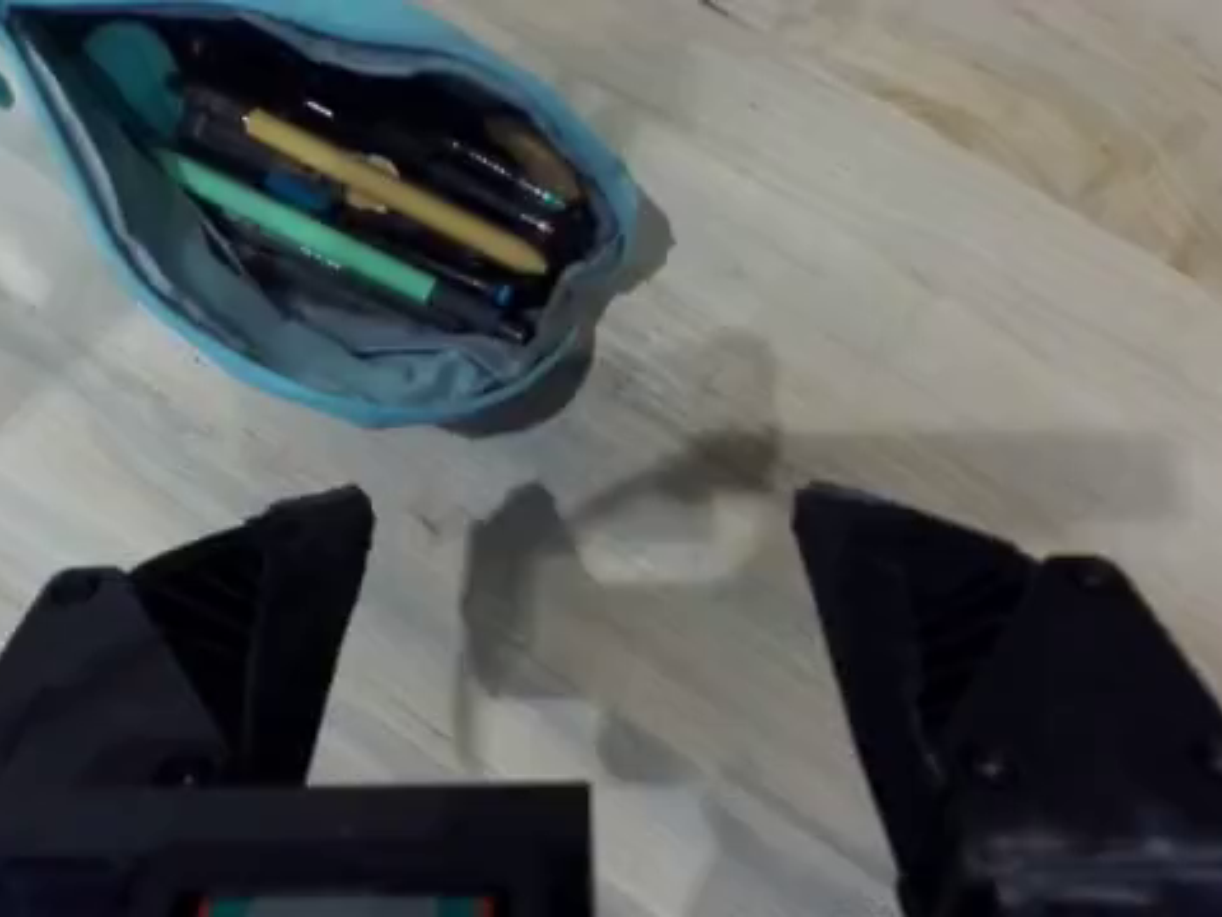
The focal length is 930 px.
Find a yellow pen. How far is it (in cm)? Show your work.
Pixel: (393, 194)
Opposite edges: (248, 125), (540, 271)
Apparent span = √((540 - 248)² + (271 - 125)²) = 326 px
True span ≈ 11.2 cm
Distance from the camera = focal length · true span / apparent span = 930 · 11.2 / 326 = 32.0 cm
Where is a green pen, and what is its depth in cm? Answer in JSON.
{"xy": [299, 238], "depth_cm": 30.9}
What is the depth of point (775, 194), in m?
0.324
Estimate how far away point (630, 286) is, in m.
0.332
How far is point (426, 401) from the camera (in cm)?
26.6
